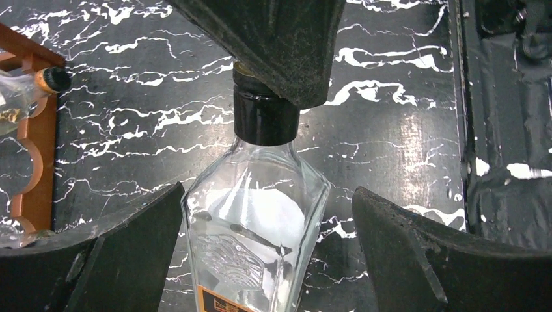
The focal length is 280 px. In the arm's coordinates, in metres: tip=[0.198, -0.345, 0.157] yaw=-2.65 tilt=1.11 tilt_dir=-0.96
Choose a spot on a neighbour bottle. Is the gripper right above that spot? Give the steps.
Neighbour bottle: at (256, 197)
Spot straight below the gripper: (266, 192)
Offset right in the image: about 0.003 m
Offset up in the image: about -0.005 m
Image right, in the arm's axes = (cos(yaw), sin(yaw)) = (cos(-2.65), sin(-2.65)) = (-0.882, -0.472)
Image up, in the arm's axes = (-sin(yaw), cos(yaw)) = (0.472, -0.882)
Move = offset right * image right + offset up * image up = 0.003 * (-0.882, -0.472) + (-0.005) * (0.472, -0.882) = (-0.005, 0.003) m
Goal = tip + move = (0.198, -0.345) + (-0.005, 0.003) = (0.193, -0.342) m
Length of the move = sqrt((-0.005)^2 + 0.003^2) = 0.006 m
Lined up (within 0.02 m)? 0.006 < 0.02, so yes
